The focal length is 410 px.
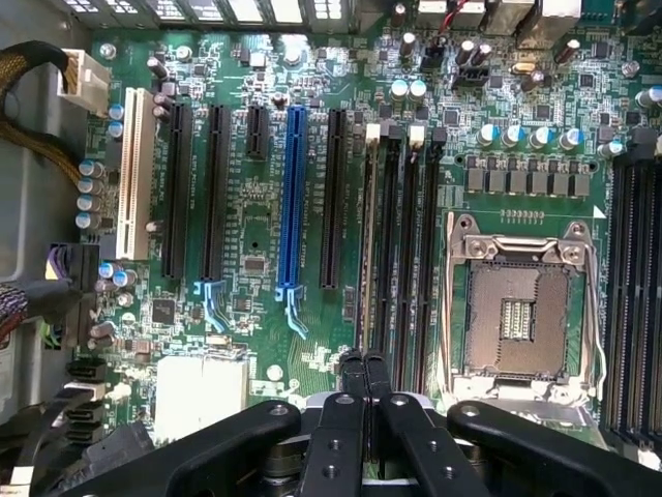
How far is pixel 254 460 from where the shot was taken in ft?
0.310

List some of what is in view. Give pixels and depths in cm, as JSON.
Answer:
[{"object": "ram", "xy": [366, 238], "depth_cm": 19.9}, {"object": "open processor socket", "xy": [517, 311], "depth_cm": 20.3}]

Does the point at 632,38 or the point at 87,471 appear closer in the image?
the point at 87,471

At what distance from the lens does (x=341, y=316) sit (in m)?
0.209

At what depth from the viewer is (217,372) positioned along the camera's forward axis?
0.208 m

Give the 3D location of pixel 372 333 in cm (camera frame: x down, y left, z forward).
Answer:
(4.1, -2.2, 20.6)

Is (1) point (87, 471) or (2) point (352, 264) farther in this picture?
(2) point (352, 264)

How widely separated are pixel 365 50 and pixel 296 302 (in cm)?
13.5

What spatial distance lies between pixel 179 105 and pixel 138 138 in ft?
0.087

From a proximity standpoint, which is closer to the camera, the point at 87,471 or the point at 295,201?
the point at 87,471

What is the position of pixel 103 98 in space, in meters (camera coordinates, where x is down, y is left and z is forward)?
(-0.081, 0.119, 0.212)

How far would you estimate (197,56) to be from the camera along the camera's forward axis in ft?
0.704

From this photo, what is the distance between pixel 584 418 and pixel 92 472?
21.9 centimetres

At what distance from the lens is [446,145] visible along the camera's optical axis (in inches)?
8.15

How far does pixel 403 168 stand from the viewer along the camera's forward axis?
0.676ft

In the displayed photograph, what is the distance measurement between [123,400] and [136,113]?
15.0 centimetres

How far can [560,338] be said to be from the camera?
0.202 metres

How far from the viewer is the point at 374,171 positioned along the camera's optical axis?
18.5 cm
